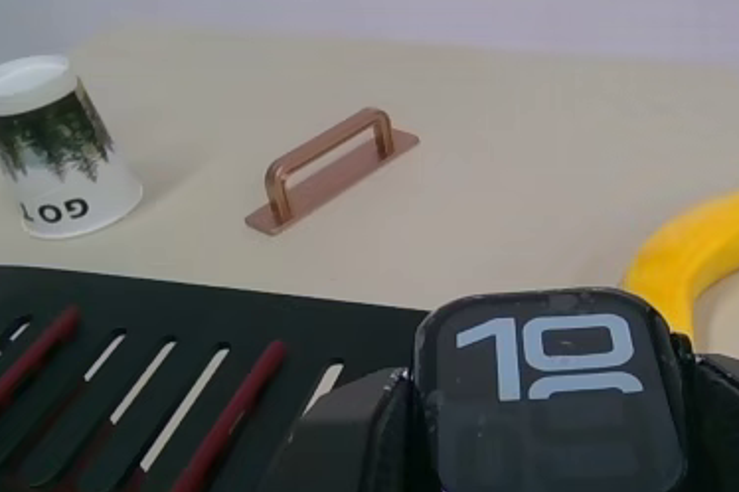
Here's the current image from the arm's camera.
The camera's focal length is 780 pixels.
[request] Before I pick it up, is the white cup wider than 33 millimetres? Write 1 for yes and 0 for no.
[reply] 1
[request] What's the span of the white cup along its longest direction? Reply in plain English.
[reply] Maybe 111 millimetres.
